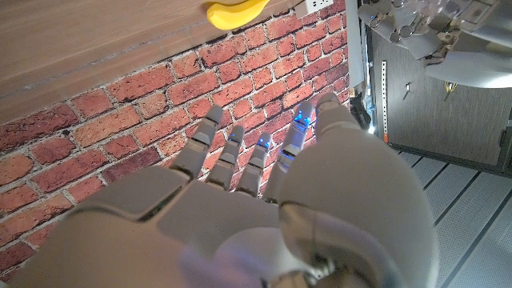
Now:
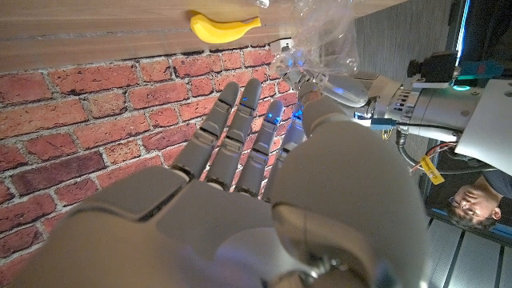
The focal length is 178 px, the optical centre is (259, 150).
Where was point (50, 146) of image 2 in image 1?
[120, 146]
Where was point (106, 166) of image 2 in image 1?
[161, 158]
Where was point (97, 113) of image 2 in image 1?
[146, 114]
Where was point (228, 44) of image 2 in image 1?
[248, 23]
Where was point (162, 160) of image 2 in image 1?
hidden
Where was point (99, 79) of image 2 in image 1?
[143, 84]
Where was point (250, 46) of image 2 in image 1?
[272, 17]
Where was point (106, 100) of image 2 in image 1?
[151, 102]
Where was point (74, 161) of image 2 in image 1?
[138, 156]
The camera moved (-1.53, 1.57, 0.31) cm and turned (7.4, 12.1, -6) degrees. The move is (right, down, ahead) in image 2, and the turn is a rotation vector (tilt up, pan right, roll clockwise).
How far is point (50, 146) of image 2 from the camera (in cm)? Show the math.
Same point in image 1: (120, 146)
Lens distortion: small
With the camera's turn undone = (120, 146) rotated by (-7.4, -12.1, 6) degrees = (47, 151)
Parallax in y = 151 - 146 = 5 px, too small to triangulate
Depth by eye ≈ 47.6 cm
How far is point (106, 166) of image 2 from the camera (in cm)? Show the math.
Same point in image 1: (161, 158)
Lens distortion: small
With the camera's turn undone = (161, 158) rotated by (-7.4, -12.1, 6) degrees = (101, 170)
Parallax in x = 101 - 106 = -5 px, too small to triangulate
Depth by eye ≈ 55.6 cm
